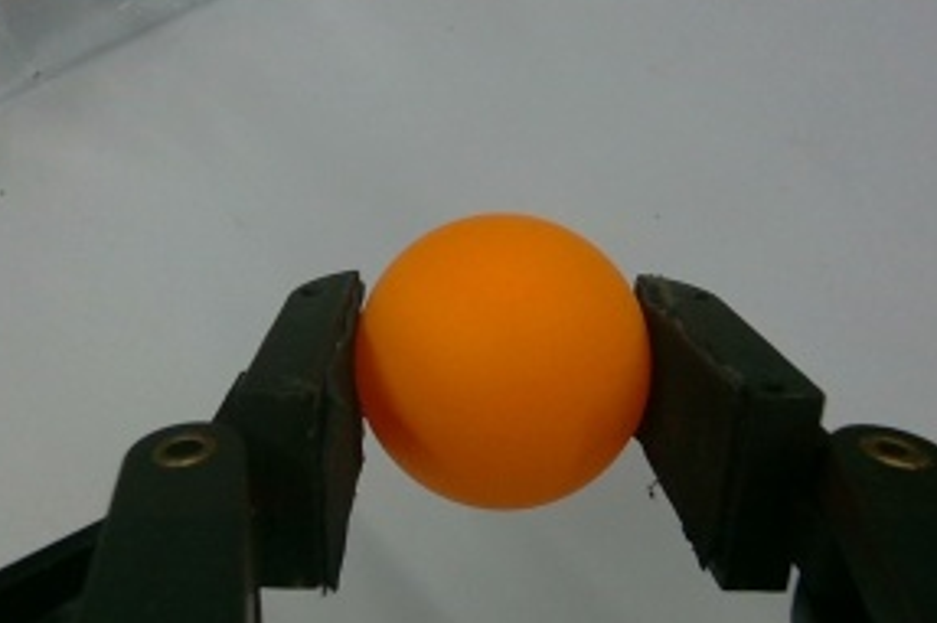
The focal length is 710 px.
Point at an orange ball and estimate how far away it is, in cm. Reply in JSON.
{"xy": [501, 344], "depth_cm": 7.6}
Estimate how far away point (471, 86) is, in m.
0.256
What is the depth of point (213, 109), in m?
0.249
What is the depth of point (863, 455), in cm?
6.5
